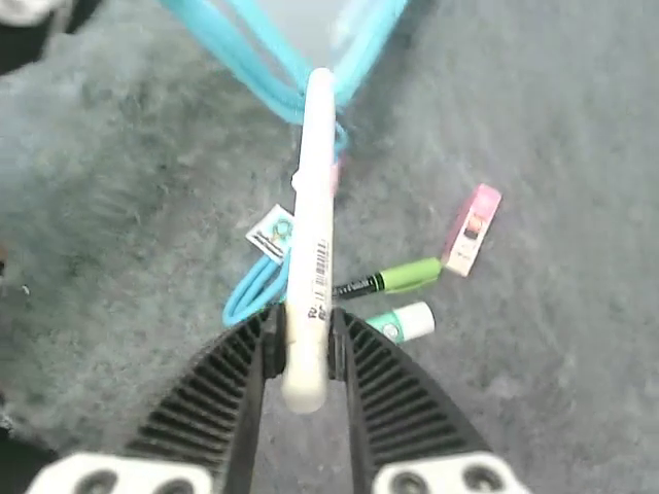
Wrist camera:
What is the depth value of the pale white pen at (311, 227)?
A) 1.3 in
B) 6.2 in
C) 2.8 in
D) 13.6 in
B
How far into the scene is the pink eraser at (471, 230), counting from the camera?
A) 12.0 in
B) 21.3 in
A
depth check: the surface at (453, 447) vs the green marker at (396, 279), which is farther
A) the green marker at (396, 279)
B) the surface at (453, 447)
A
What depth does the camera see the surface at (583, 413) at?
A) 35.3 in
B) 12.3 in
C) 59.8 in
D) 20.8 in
B
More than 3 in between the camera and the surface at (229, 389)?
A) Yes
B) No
A
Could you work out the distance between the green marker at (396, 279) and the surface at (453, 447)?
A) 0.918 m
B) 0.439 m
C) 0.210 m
C
